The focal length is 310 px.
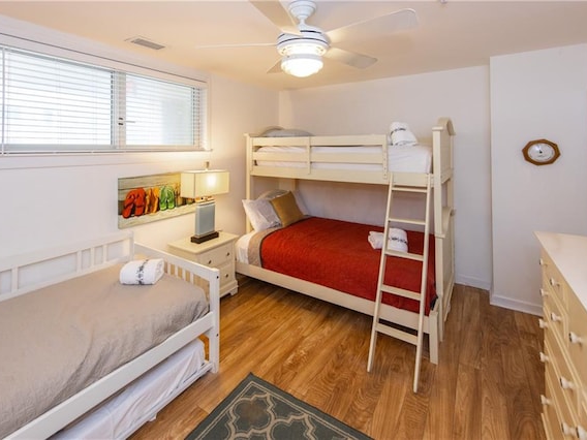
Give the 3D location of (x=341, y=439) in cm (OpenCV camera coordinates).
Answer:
(26, 121, 171)

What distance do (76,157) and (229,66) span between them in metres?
1.72

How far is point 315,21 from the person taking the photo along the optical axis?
2.11m

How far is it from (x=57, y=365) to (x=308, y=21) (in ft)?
7.96

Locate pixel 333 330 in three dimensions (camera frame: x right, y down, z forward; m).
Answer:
(0.35, 0.99, 2.79)

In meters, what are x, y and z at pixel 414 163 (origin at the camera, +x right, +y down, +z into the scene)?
(1.00, -0.46, 2.59)

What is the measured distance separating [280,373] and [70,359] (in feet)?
4.34

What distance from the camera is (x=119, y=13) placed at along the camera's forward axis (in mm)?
1973

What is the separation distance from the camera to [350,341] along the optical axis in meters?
2.63

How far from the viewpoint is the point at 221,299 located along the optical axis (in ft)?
10.8

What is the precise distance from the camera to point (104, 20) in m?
2.06

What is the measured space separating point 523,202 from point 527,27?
1.52m

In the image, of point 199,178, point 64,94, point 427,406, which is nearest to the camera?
point 427,406

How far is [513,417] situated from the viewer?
1868mm

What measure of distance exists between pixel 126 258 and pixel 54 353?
137 cm

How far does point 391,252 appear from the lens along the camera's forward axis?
7.98ft

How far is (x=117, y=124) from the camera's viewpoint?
2683 mm

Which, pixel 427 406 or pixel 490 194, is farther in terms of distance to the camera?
pixel 490 194

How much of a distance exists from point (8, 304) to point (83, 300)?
42 cm

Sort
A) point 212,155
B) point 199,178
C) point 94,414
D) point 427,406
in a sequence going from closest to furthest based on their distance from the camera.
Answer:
1. point 94,414
2. point 427,406
3. point 199,178
4. point 212,155

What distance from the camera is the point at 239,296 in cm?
337

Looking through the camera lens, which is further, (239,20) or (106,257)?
(106,257)
